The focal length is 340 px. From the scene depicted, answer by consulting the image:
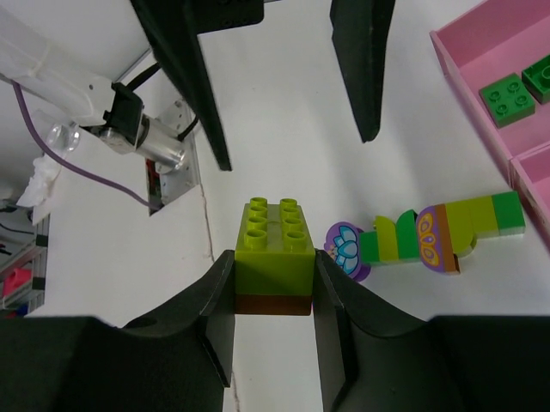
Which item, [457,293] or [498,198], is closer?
[498,198]

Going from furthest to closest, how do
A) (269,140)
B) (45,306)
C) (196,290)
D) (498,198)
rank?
(45,306), (269,140), (498,198), (196,290)

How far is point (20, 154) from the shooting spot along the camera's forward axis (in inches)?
40.66

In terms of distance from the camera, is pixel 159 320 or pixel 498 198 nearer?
pixel 159 320

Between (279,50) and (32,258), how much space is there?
0.78 m

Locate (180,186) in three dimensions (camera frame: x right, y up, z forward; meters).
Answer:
(-0.171, 0.040, 0.576)

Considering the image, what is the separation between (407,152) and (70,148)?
2.785 feet

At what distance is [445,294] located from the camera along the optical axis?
12.60 inches

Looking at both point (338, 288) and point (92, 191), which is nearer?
point (338, 288)

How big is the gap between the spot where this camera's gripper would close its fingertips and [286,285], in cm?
1.8

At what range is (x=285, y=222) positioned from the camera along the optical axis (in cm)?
15.2

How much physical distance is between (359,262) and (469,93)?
181 millimetres

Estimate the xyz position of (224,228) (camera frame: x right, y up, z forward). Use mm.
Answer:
(-84, -28, 504)

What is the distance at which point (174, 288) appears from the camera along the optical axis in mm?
527

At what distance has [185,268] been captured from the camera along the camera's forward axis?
1.718 feet

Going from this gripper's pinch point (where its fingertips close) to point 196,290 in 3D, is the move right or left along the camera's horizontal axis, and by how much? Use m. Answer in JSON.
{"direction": "left", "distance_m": 0.022}

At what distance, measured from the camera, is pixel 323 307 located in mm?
109

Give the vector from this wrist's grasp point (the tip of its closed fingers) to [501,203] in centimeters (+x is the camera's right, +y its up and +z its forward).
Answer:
(19.1, 2.7, 13.8)

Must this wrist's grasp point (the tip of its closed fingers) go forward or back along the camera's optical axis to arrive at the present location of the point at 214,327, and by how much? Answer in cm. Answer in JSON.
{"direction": "back", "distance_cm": 6.6}

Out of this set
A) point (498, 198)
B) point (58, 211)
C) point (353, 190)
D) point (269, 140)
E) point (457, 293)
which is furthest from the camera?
point (58, 211)

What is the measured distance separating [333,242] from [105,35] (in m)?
0.73

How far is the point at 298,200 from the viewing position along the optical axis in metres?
0.44

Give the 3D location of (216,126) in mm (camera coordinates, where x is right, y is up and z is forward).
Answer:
(-27, 35, 139)

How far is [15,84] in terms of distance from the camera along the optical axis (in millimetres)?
397

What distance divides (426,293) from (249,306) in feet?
0.82

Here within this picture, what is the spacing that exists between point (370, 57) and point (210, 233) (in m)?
0.42

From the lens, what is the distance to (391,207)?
37.1 cm
